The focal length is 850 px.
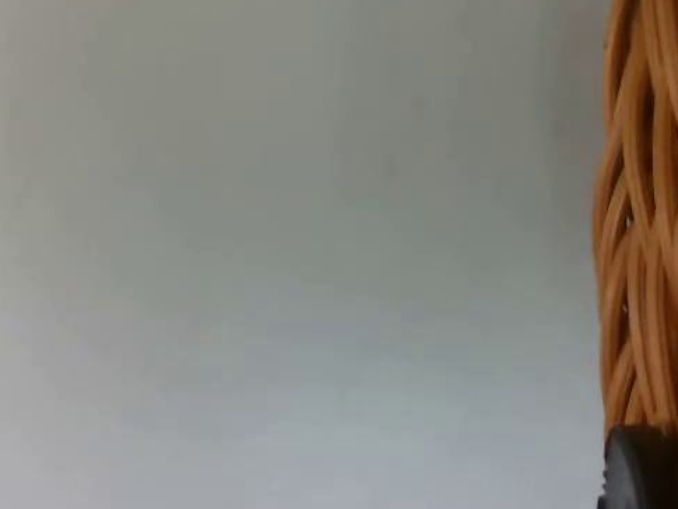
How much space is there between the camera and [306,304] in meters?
0.30

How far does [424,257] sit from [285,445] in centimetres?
8.3

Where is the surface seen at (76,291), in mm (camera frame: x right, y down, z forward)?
(-86, 12, 284)

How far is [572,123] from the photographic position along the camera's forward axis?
32.2 centimetres

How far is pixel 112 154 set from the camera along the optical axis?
0.28 metres

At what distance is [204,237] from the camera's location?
11.52 inches

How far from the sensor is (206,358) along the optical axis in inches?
11.61

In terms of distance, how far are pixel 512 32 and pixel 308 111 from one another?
83mm

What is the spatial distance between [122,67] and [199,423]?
121 mm

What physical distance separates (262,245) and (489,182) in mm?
88

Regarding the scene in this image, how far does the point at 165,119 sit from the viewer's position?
0.943ft

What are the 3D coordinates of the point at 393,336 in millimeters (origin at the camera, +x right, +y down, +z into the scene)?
(20, 30, 310)

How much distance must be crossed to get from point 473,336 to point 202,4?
0.15 metres

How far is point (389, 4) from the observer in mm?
303

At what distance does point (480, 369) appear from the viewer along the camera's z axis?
319mm

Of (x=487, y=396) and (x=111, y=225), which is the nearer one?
(x=111, y=225)

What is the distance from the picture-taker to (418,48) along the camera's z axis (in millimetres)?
306

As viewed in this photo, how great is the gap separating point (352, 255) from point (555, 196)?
0.269 feet

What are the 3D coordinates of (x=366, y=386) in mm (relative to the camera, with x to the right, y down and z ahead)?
(10, 48, 309)
